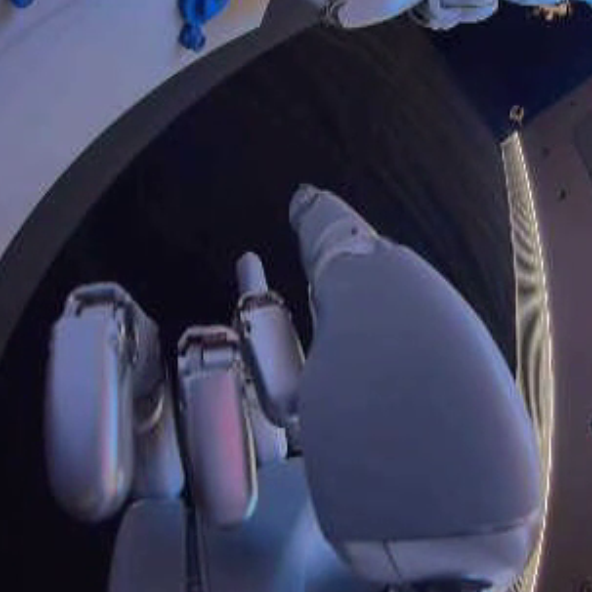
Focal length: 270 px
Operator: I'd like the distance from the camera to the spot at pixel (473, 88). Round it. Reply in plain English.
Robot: The camera is 187 centimetres from the spot at pixel (473, 88).
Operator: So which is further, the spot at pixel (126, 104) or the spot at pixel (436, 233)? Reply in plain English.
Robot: The spot at pixel (436, 233), by depth.
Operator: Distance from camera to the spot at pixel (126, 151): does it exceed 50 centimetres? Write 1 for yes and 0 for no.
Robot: 0
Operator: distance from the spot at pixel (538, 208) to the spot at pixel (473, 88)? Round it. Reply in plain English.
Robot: It comes to 115 centimetres.
